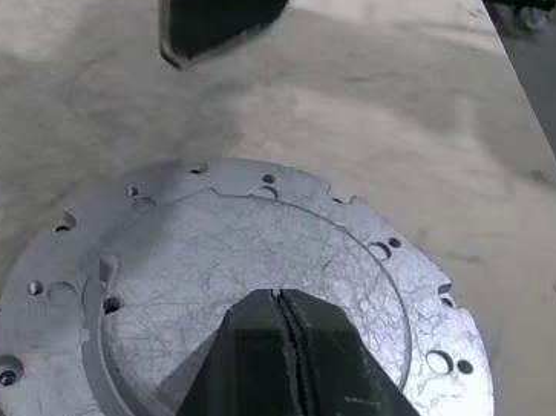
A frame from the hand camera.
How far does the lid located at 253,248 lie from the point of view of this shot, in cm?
approx. 12.2 centimetres
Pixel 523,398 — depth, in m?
approx. 0.162 metres
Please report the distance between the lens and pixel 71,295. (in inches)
approx. 4.3 inches
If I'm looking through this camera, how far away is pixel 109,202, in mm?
approx. 127 millimetres
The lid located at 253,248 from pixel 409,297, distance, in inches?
approx. 1.3 inches
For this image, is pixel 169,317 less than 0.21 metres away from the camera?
yes
